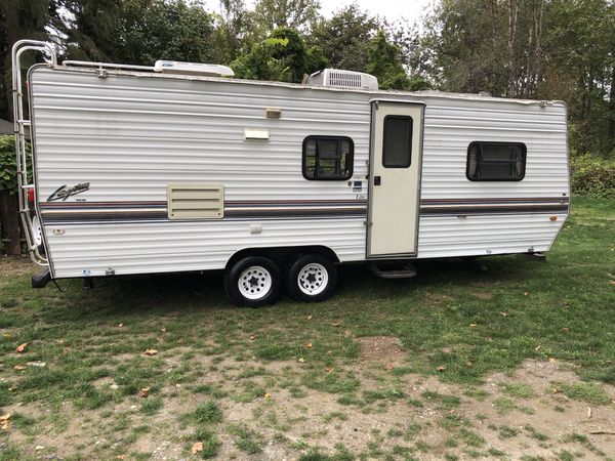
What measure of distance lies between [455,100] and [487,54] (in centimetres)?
1616

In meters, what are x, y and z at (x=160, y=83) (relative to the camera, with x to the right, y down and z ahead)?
(-1.66, -1.66, 5.57)

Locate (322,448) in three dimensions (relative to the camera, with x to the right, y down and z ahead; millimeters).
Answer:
(100, 1469, 3342)

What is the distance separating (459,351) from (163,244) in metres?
3.49

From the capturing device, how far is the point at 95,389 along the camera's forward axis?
4.09 m

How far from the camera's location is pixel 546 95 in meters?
23.0

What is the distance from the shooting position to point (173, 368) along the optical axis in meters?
4.56

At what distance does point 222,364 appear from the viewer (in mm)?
4684

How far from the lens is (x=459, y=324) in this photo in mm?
5828

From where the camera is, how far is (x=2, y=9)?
13617 millimetres

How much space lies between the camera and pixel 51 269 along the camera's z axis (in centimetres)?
542

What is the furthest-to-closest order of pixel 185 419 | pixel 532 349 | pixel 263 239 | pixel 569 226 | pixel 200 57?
pixel 200 57 → pixel 569 226 → pixel 263 239 → pixel 532 349 → pixel 185 419

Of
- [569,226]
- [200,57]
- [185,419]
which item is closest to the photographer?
[185,419]

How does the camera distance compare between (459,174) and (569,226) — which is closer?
(459,174)

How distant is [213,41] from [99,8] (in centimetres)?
522

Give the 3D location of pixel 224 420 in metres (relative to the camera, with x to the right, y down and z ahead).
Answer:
(-0.61, 1.41, 3.67)

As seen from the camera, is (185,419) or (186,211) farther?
(186,211)

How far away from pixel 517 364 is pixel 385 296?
2.41m

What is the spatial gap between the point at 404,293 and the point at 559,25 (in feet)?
86.4

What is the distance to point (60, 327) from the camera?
5543 millimetres

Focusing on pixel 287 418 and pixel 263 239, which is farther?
pixel 263 239

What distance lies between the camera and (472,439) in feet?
11.3

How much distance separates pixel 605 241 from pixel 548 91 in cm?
1455
